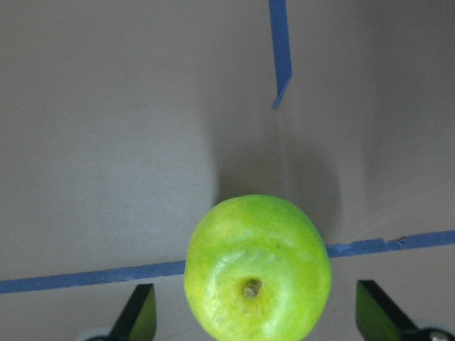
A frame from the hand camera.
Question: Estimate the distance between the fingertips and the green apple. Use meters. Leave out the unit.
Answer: 0.009

